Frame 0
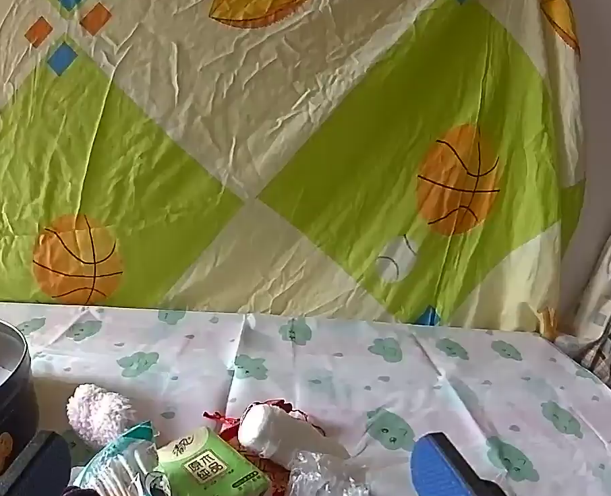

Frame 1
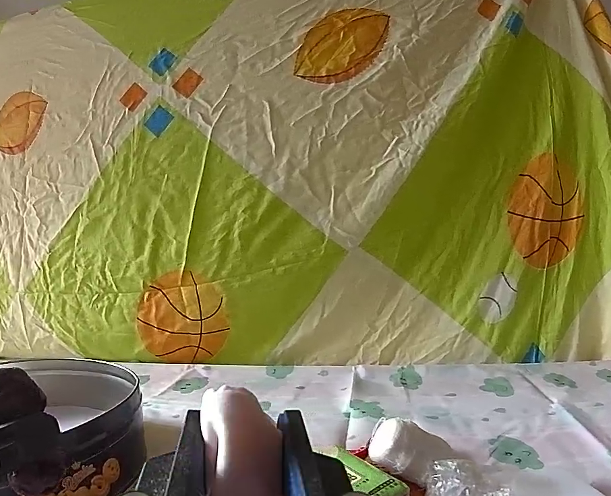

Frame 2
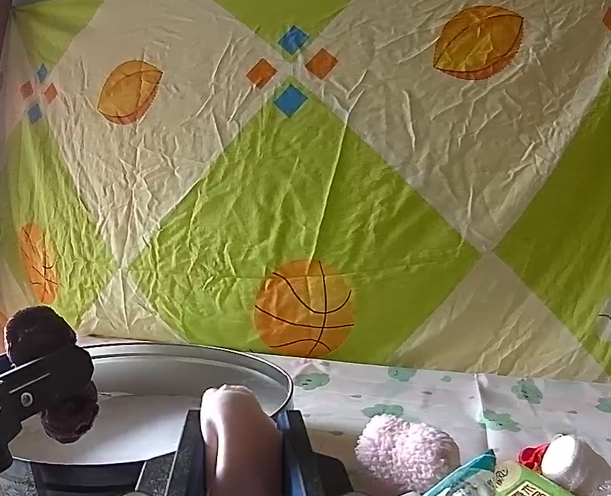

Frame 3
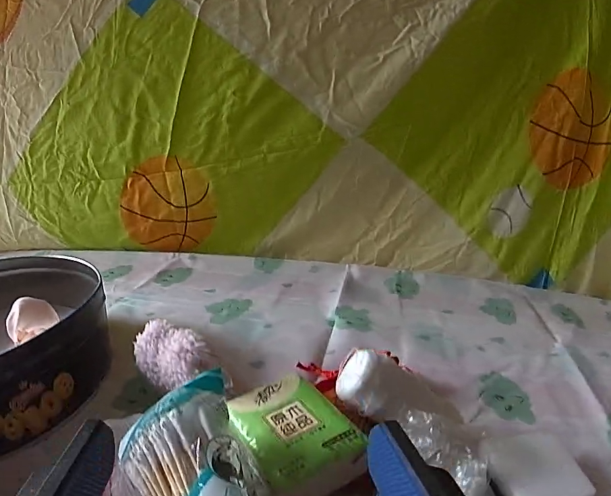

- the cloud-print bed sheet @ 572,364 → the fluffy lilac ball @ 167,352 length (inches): 14
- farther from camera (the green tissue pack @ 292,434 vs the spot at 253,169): spot at 253,169
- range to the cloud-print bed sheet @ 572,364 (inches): 13
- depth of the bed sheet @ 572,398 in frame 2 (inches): 16
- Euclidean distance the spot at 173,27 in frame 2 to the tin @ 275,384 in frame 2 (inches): 24
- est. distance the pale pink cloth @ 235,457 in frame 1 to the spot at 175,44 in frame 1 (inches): 25
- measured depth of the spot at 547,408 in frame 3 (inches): 10
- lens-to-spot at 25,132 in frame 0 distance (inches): 18
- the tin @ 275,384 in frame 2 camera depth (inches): 13
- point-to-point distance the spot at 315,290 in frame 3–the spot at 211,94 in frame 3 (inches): 11
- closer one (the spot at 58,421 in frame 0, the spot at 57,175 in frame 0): spot at 58,421 in frame 0
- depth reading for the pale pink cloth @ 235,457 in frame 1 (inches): 3
